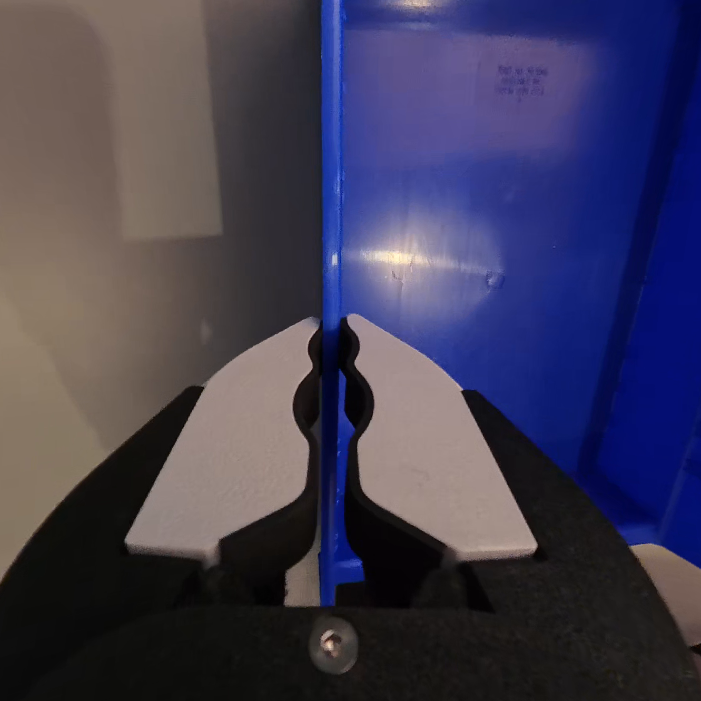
depth of the spot at (281,594) ... 10 inches
deeper object, the spot at (671,574) vs the spot at (539,311) ... the spot at (671,574)
distant one of the spot at (111,213), the spot at (385,435) ... the spot at (111,213)
lens-to-spot at (37,426) distance ... 8 inches
est. distance the spot at (37,426) to the spot at (111,213) ... 5 inches
range to the spot at (291,20) ... 7 inches
real distance the spot at (291,20) to the spot at (671,574) ... 18 inches
spatial distance the spot at (385,435) to the spot at (281,594) ... 9 inches
